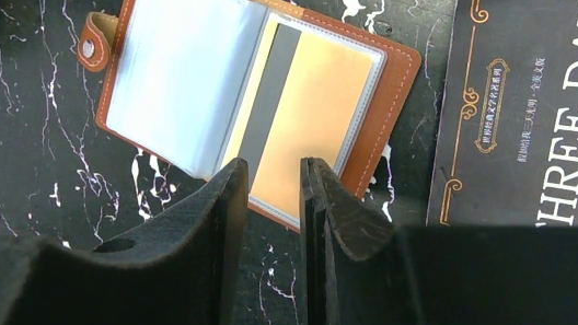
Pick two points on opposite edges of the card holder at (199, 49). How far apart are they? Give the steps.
Physical span: about 15.7 cm
Opposite edges: (86, 23), (381, 151)
Span in the image = sqrt((381 - 86)^2 + (151 - 23)^2) = 322 px
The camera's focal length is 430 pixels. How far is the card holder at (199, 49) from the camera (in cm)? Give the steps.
Depth = focal length * physical span / span in the image = 430 * 15.7 / 322 = 21.0 cm
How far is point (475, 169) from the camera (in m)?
0.18
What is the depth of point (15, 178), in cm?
28.7
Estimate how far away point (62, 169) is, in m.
0.27
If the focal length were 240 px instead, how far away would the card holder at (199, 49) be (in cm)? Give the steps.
Depth = focal length * physical span / span in the image = 240 * 15.7 / 322 = 11.7 cm
